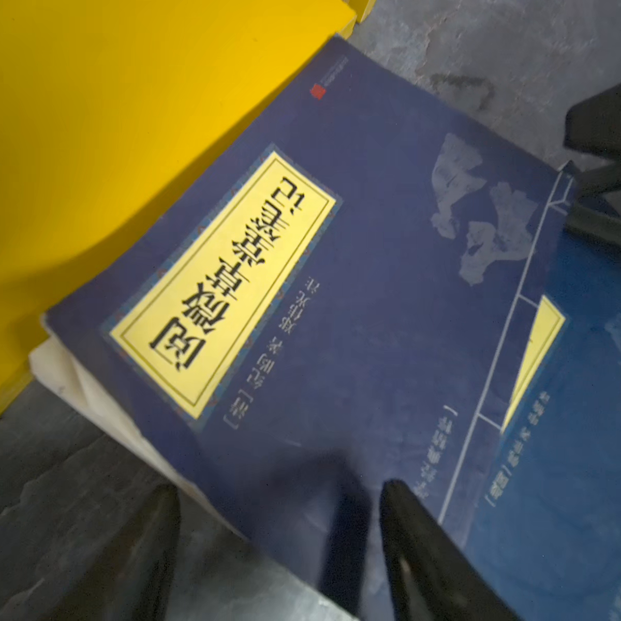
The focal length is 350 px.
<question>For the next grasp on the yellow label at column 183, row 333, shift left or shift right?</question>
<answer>left</answer>
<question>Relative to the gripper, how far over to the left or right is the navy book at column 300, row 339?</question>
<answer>right by 0.010 m</answer>
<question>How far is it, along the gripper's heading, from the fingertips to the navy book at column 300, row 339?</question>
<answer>approximately 0.035 m</answer>
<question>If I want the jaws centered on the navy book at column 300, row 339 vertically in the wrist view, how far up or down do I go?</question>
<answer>up by 0.028 m</answer>
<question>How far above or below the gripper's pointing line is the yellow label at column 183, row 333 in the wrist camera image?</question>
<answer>up by 0.035 m</answer>
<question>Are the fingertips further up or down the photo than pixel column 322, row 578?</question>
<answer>up</answer>
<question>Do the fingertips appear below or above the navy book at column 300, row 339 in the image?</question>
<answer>below</answer>
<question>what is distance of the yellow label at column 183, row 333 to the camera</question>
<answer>approximately 0.103 m</answer>
